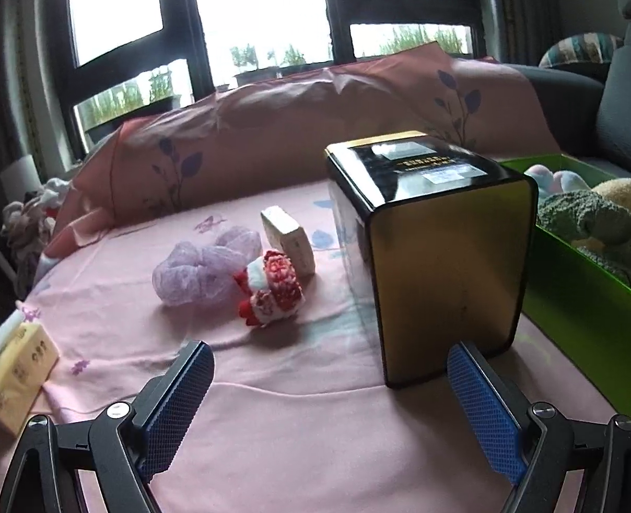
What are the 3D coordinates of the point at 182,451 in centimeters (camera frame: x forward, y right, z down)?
(16.6, -8.6, 12.4)

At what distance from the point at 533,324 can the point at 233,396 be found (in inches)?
8.74

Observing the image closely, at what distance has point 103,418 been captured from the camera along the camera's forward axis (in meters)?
0.064

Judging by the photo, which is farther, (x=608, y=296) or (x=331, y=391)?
(x=331, y=391)

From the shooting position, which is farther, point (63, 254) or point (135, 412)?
point (63, 254)

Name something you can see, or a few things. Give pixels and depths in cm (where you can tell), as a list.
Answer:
- pink bolster (308, 127): 57.6 cm
- green box (611, 341)
- small red-and-white knitted toy (271, 290): 25.0 cm
- lilac mesh puff (201, 272)
- pink sheet (334, 445): 16.0 cm
- small cream carton (288, 239): 29.4 cm

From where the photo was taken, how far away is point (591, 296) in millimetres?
134

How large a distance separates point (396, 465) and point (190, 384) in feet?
0.381

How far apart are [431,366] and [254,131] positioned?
53.2 centimetres

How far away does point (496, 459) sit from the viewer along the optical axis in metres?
0.064

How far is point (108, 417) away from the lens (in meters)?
0.065

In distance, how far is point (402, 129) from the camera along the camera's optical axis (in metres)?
0.577

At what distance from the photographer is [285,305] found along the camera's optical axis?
0.816ft

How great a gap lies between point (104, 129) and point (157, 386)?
1513 millimetres

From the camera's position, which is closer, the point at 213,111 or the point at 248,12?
the point at 213,111

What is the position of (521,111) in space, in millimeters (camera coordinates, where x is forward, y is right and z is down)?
(552, 449, -322)

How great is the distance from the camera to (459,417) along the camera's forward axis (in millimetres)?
154

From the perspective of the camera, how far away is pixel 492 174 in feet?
0.436
